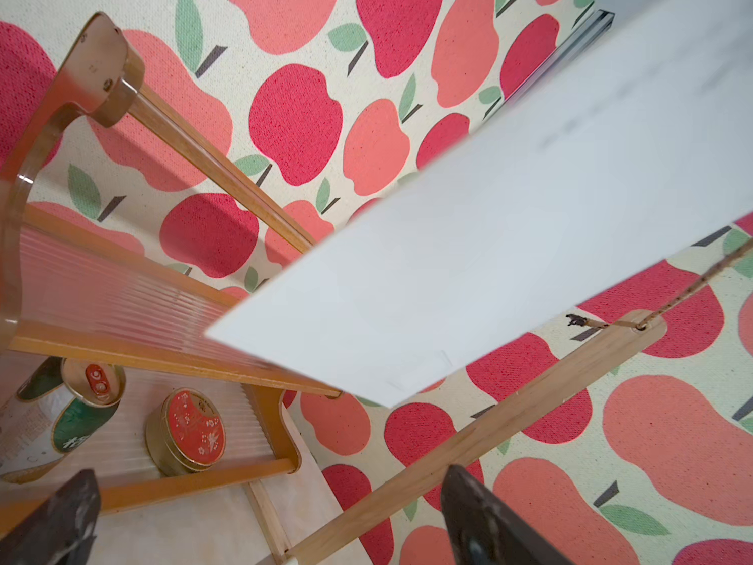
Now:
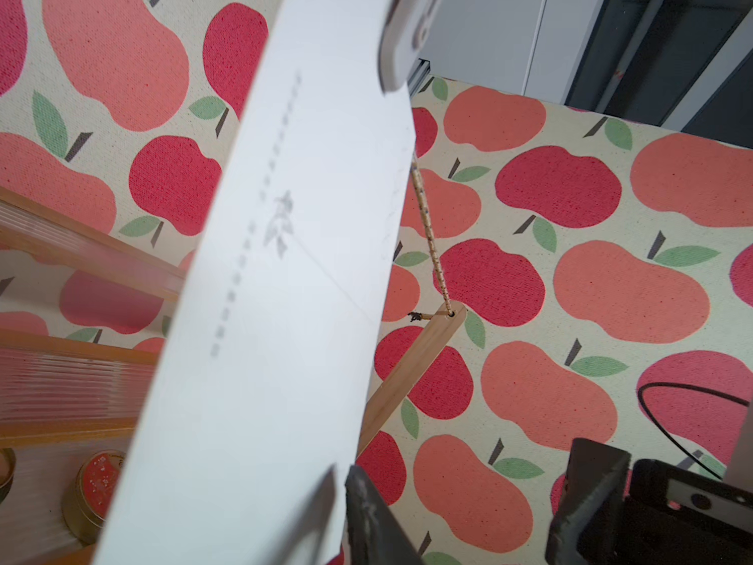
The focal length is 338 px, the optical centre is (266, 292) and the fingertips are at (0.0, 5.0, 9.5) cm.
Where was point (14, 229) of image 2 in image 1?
[173, 126]
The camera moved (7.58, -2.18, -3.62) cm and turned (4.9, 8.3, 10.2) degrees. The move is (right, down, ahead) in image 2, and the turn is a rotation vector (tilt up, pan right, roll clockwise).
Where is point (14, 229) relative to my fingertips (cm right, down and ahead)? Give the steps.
Same point in image 1: (173, 126)
Lens distortion: small
Corrected for the turn = (173, 126) rotated by (-4.9, -8.3, -10.2) degrees = (96, 176)
Parallax in x = 96 - 14 = 82 px
Pixels from centre = 96 - 266 = -170 px
Depth = (focal length * move right - pixels from centre * move ahead) / parallax = (338 * 7.58 - (-170) * (-3.62)) / 82 = (2562.04 - 615.4) / 82 = 1946.64 / 82 = 23.7 cm
Right of the camera ≈ -17.6 cm
Down from the camera ≈ -4.1 cm
From the fingertips = (right, down, depth) - fingertips = (-17.6, -4.1, 23.7) - (0.0, 5.0, 9.5) = (-17.6, -9.1, 14.2) cm
Between the fingers? no
